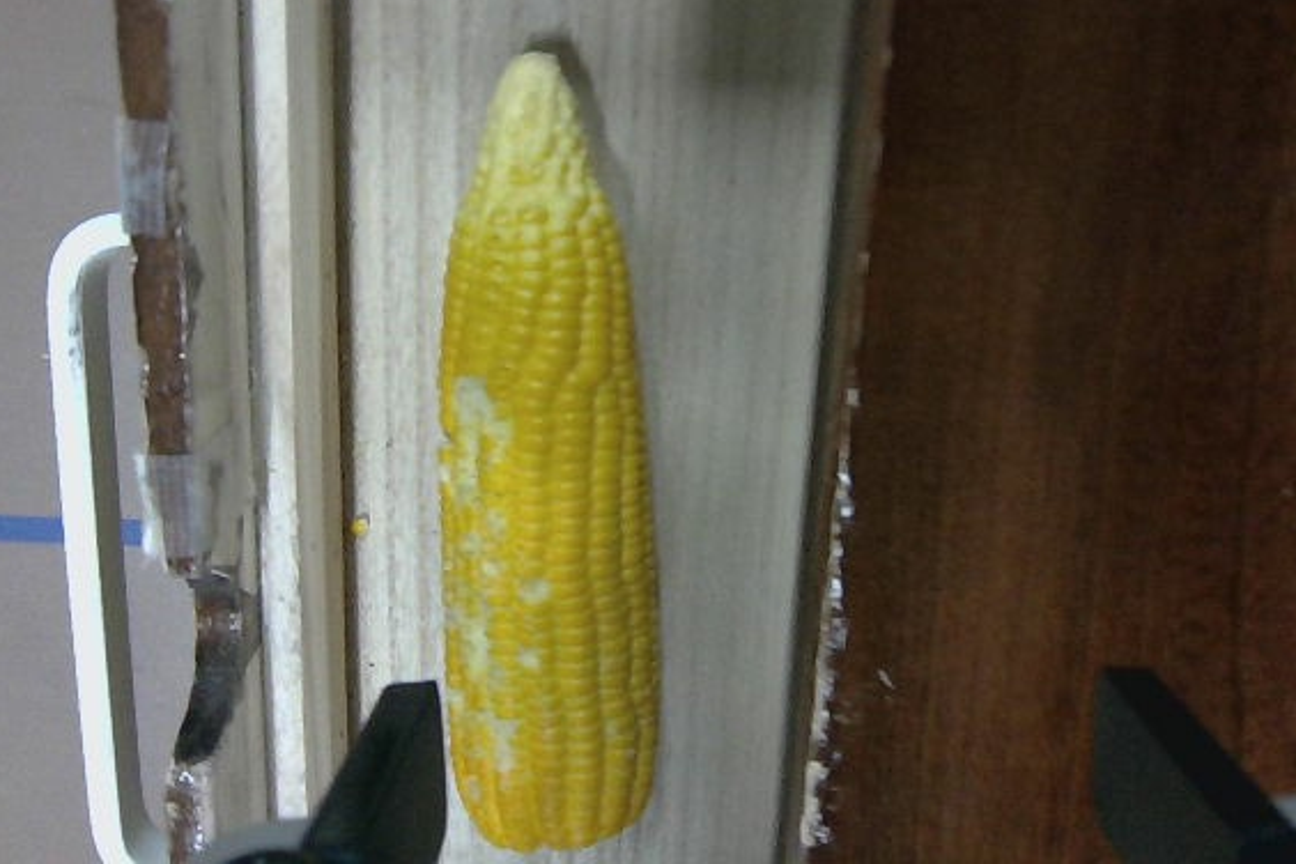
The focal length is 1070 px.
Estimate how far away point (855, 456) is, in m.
0.192
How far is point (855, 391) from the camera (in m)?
0.190
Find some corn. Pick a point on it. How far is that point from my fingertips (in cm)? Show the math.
Where the fingertips would meet: pixel (759, 698), depth: about 16.0 cm
Corn: pixel (545, 522), depth: about 23.2 cm
Forward = object depth - fingertip depth = 23.2 - 16.0 = 7.2 cm
Right of the fingertips: about -4.1 cm
Down from the fingertips: about -1.3 cm
Distance = sqrt(forward^2 + right^2 + down^2) = sqrt(7.2^2 + (-4.1)^2 + (-1.3)^2) = 8.4 cm
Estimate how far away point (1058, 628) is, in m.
0.202
